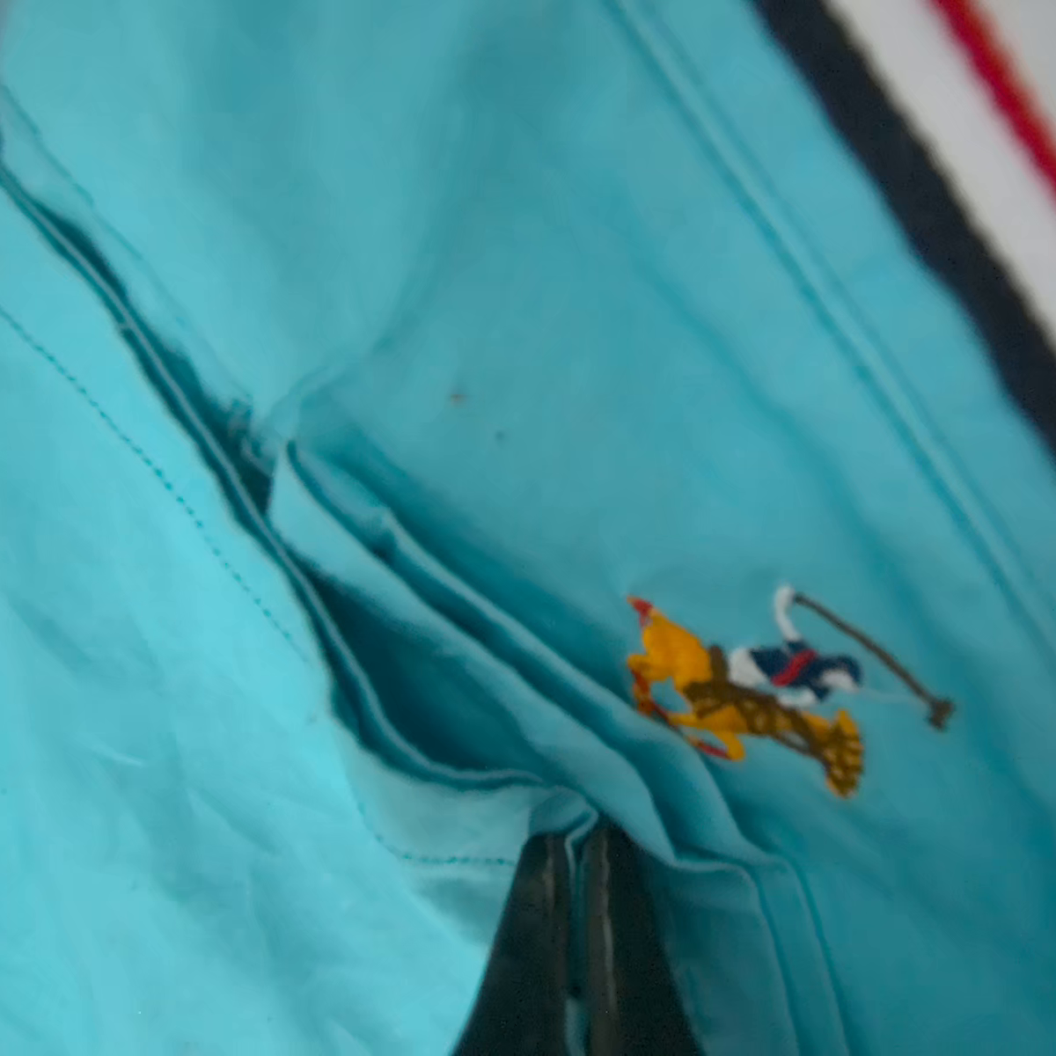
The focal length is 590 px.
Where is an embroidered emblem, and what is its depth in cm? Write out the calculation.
Position in the image: (748, 691)
Edge pixels: (724, 759), (824, 606)
Size in the image = √((824 - 724)² + (759 - 606)²) = 183 px
Physical size ≈ 2.4 cm
Depth = focal length · physical size / size in the image = 590 · 2.4 / 183 = 7.7 cm
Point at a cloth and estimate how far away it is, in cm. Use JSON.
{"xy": [484, 266], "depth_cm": 6.9}
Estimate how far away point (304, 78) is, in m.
0.07
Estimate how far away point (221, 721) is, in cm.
10.3
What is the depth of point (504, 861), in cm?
9.0
